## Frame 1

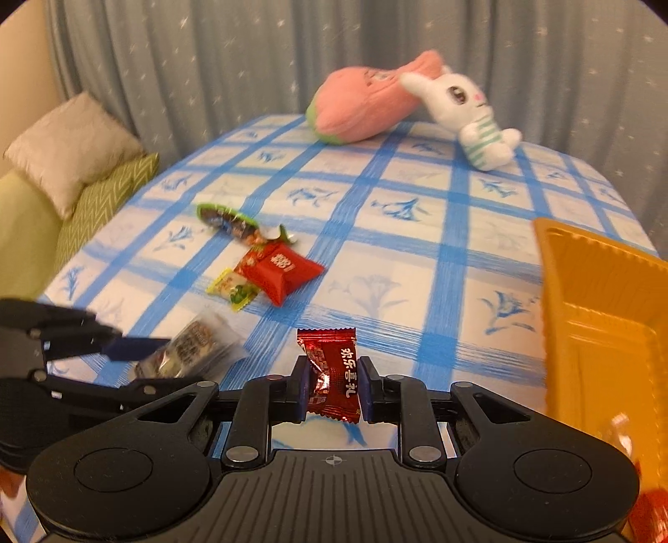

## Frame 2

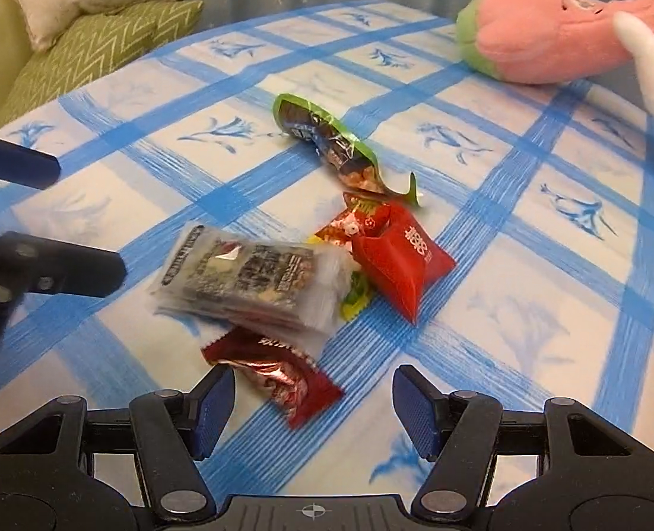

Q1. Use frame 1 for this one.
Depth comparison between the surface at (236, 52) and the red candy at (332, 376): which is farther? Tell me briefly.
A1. The surface at (236, 52), I'd say.

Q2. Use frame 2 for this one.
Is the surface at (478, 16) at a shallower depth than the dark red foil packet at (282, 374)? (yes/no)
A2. No

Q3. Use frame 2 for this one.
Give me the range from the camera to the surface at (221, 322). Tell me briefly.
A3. About 19.1 cm.

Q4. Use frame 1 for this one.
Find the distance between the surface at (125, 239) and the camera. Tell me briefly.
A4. The depth is 33.9 cm.

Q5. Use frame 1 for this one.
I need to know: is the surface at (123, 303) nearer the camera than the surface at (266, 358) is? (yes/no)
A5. No

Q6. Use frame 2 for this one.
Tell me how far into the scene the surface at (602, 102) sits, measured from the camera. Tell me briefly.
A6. I'd say 45.3 cm.

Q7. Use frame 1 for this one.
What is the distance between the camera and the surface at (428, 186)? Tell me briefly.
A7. The camera is 36.7 cm from the surface at (428, 186).

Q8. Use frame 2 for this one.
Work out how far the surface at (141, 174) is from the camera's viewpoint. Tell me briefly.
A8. It's about 25.7 cm away.

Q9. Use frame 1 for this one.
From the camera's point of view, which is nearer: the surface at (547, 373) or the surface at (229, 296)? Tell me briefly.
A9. The surface at (547, 373) is closer.

